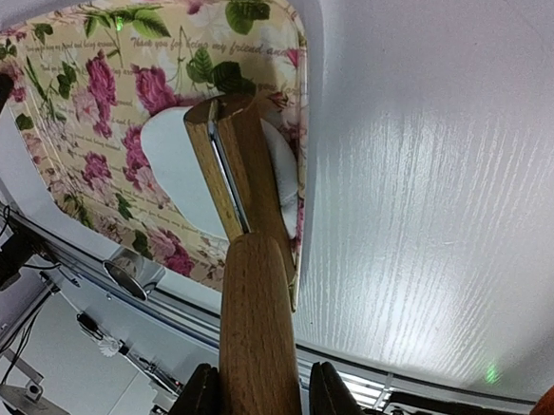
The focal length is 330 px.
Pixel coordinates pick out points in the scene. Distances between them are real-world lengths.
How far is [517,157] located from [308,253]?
0.130m

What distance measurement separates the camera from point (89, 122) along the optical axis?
0.673 ft

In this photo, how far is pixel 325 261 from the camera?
19.7 cm

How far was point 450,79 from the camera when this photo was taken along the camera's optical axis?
3.96 inches

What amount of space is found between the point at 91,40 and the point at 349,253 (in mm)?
196

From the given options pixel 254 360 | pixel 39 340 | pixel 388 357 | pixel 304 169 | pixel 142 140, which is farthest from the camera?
pixel 39 340

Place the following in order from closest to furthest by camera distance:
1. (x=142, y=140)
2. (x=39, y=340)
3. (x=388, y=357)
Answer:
(x=142, y=140) < (x=388, y=357) < (x=39, y=340)

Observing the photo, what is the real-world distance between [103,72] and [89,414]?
187.0 centimetres

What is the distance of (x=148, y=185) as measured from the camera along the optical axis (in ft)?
0.733

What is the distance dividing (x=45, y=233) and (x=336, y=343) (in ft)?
1.712

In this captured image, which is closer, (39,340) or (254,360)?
(254,360)

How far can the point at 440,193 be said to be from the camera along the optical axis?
133 mm

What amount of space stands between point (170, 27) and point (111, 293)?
1.463 feet

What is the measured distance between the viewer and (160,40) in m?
0.137

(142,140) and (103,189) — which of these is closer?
(142,140)

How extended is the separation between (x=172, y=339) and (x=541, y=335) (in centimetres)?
46.6

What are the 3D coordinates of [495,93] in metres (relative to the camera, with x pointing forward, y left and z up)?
(0.095, -0.079, 0.041)

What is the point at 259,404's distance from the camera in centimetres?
7.7

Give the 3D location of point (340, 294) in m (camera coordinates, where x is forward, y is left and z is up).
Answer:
(0.213, -0.043, -0.059)

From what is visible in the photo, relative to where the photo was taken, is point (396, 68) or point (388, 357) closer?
point (396, 68)

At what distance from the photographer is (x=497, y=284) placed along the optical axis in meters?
0.148

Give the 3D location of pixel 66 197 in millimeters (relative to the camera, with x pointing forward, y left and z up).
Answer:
(315, 235, 12)

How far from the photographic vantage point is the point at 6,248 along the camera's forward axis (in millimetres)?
497
